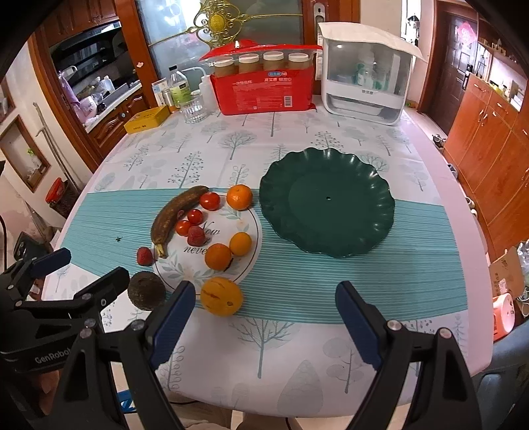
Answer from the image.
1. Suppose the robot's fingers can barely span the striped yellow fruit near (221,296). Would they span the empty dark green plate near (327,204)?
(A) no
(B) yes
A
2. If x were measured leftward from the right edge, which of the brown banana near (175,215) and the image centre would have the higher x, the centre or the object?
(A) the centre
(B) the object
B
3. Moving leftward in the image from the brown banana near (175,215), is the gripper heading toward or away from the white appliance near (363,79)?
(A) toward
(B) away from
B
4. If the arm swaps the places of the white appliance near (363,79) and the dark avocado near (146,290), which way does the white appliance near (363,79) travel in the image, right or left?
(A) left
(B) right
A
